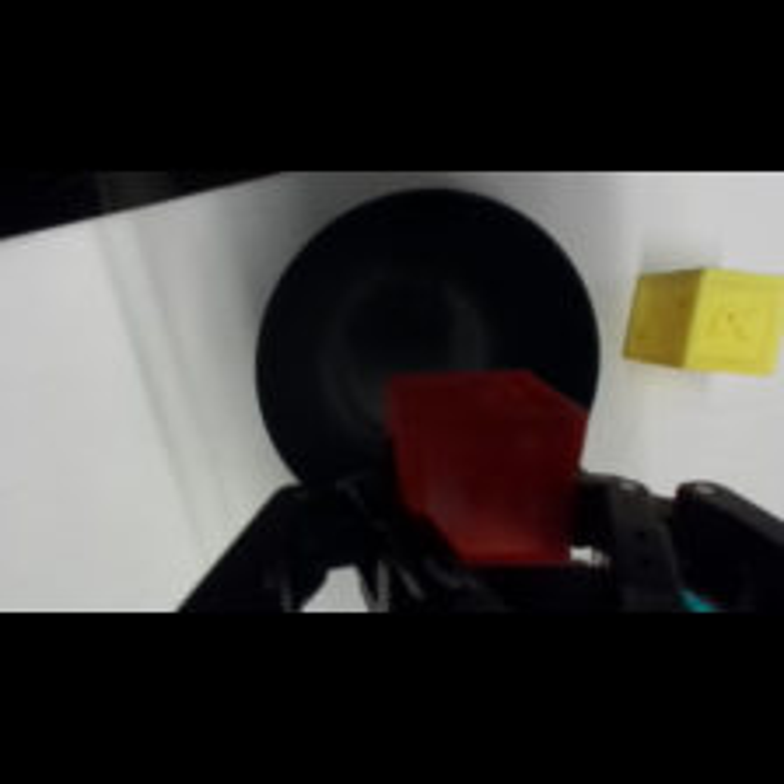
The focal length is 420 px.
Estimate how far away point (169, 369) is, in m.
0.26
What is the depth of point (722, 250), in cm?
28.3
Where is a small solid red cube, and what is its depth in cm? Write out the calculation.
Position in the image: (491, 460)
Edge pixels: (397, 469), (575, 469)
Size in pixels = 575 - 397 = 178 px
Actual size ≈ 5.2 cm
Depth = focal length * actual size / size in pixels = 420 * 5.2 / 178 = 12.3 cm
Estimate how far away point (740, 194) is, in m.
0.28
